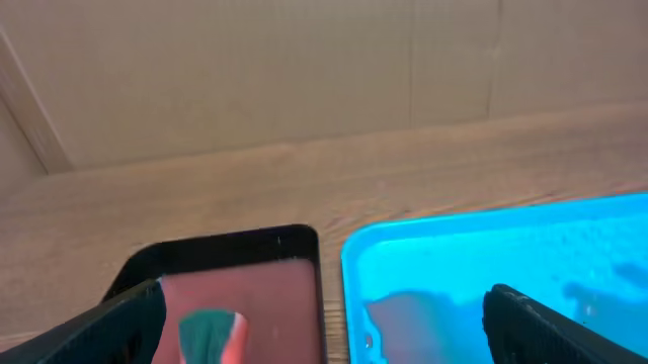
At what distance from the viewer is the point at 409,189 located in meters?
0.440

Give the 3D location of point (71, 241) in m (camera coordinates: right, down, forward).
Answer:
(-0.338, 0.077, 0.431)

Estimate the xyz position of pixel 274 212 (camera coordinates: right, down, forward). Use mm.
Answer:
(-67, 39, 431)

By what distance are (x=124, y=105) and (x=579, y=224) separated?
703 millimetres

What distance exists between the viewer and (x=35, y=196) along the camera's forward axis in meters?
0.565

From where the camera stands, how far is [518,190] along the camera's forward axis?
407mm

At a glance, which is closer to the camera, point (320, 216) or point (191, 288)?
point (191, 288)

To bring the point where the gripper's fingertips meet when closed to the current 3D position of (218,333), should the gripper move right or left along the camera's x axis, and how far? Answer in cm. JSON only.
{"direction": "left", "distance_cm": 8.1}

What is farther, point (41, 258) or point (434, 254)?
point (41, 258)

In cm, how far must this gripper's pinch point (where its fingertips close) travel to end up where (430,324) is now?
20.5

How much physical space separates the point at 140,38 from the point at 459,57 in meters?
0.537

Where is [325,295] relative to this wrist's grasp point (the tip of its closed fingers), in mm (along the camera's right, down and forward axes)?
(0, 71, 208)

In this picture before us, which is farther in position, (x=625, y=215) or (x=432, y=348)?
(x=625, y=215)

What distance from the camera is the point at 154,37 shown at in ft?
1.763

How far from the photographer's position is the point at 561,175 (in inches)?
16.68

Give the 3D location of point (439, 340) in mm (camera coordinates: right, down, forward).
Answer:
(87, 121, 250)

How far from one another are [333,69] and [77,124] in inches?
19.12

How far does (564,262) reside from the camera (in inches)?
11.75

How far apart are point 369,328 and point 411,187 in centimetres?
22.5

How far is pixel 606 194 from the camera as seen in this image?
1.240ft

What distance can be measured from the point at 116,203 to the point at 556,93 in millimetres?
779

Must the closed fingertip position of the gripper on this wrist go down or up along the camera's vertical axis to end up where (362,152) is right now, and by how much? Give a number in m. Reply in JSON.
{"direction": "up", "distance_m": 0.086}

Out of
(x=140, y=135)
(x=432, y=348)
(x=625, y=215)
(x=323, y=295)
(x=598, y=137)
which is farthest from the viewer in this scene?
(x=140, y=135)

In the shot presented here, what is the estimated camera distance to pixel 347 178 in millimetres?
484

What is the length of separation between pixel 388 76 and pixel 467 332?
444mm

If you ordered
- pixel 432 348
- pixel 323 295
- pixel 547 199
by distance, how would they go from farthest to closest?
pixel 547 199, pixel 323 295, pixel 432 348

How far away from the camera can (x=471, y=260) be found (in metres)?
0.315
